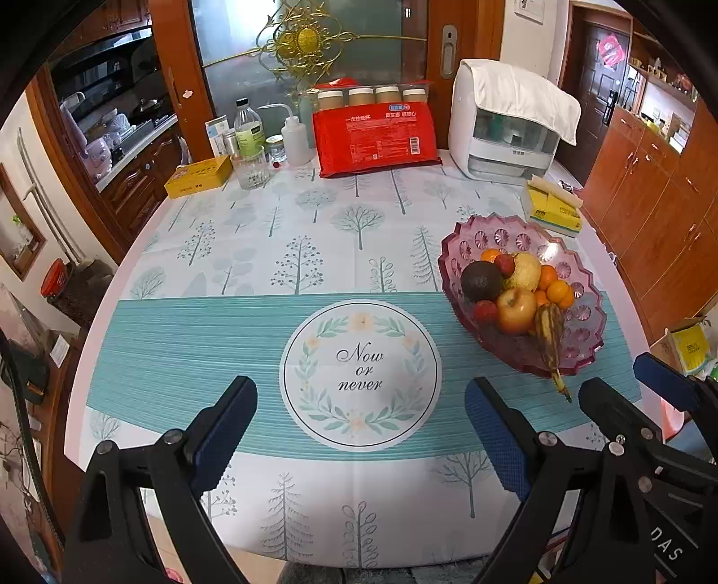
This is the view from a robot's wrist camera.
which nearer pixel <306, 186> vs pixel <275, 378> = pixel <275, 378>
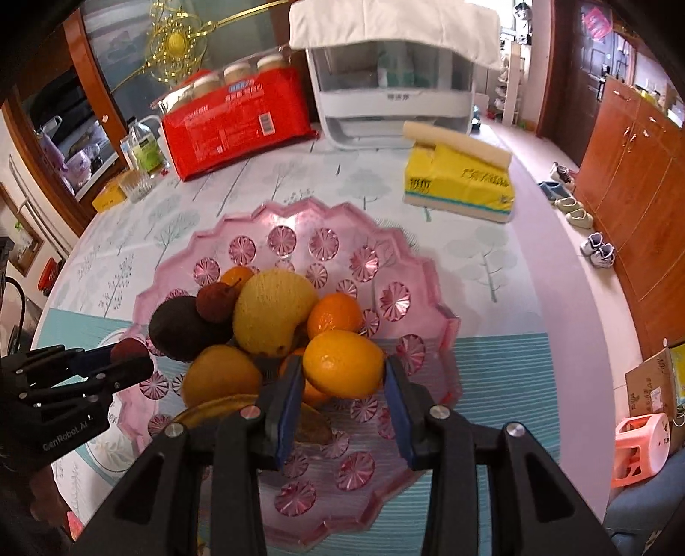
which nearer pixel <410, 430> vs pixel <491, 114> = pixel <410, 430>
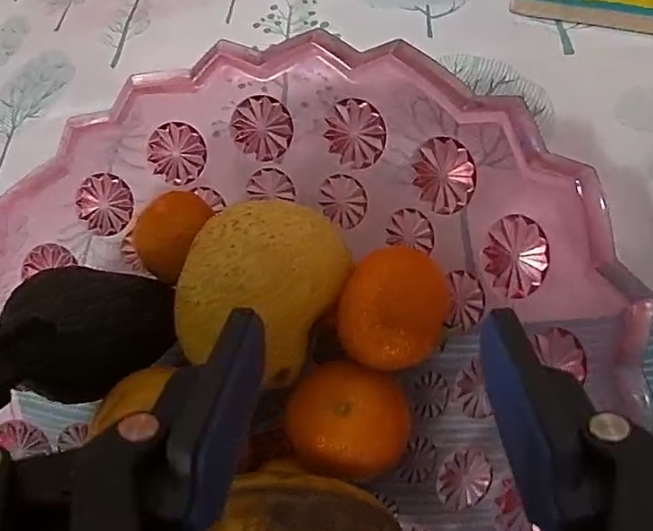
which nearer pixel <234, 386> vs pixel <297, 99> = pixel <234, 386>
